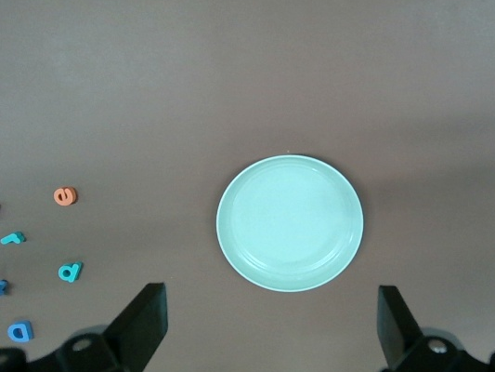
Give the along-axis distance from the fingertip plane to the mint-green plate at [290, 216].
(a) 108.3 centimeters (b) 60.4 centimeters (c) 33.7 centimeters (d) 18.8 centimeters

c

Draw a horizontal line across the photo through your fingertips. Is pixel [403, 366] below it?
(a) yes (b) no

a

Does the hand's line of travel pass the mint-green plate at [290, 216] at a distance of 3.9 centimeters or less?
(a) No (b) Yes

a

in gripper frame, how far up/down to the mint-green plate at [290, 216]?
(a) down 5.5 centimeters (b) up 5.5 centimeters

a

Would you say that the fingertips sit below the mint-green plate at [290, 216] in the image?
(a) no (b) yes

b

